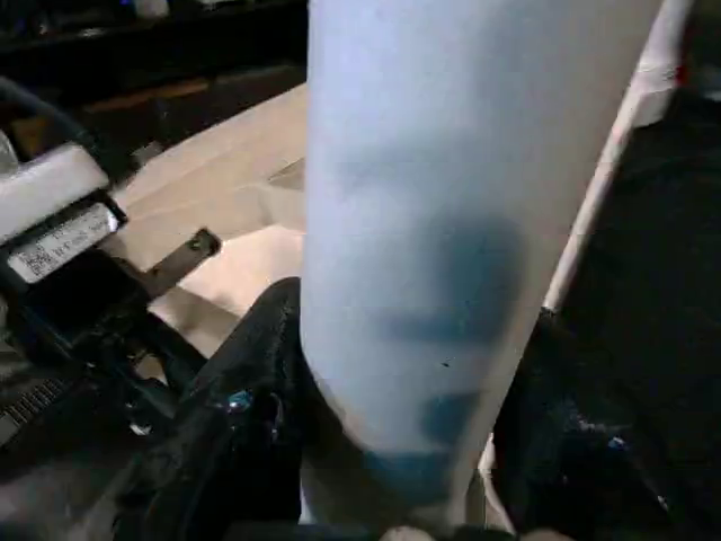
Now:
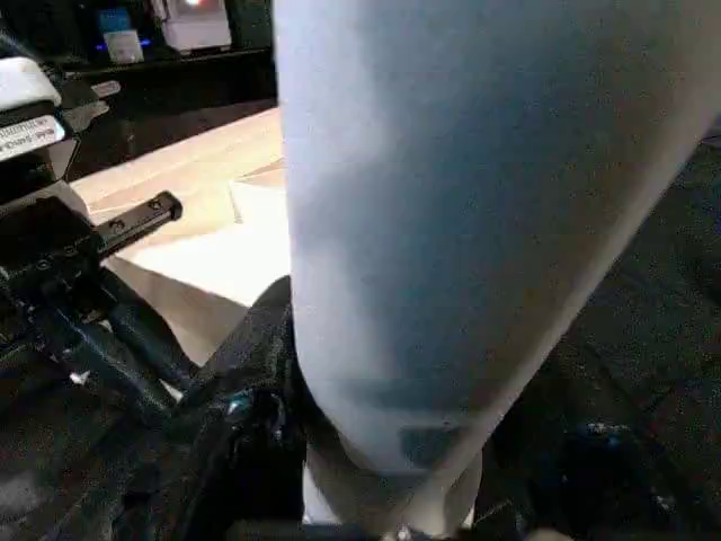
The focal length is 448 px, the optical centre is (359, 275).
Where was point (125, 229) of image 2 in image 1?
[165, 267]
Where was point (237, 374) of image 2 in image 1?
on the gripper
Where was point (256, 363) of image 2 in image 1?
on the gripper
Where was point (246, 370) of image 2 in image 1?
on the gripper
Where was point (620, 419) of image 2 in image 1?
on the gripper
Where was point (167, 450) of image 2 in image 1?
on the gripper
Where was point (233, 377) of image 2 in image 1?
on the gripper
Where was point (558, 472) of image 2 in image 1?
on the gripper
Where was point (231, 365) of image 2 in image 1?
on the gripper
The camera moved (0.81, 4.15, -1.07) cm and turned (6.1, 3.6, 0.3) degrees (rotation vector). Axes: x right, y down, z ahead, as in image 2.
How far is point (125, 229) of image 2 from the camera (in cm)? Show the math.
In image 1: (165, 267)
Lens distortion: small
With the camera's turn undone = (165, 267) rotated by (-6.1, -3.6, -0.3) degrees = (130, 316)
Disparity in y = 316 - 229 = 87 px
Pixels from centre = 316 - 275 = 41 px
Depth = (focal length * move down - pixels from centre * move ahead) / disparity = (448 * 4.15 - 41 * (-1.07)) / 87 = (1859.2 - (-43.87)) / 87 = 1903.07 / 87 = 21.9 cm
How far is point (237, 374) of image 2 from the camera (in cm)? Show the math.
In image 1: it moves with the camera, so can't triangulate
Estimated depth ≈ 7.0 cm
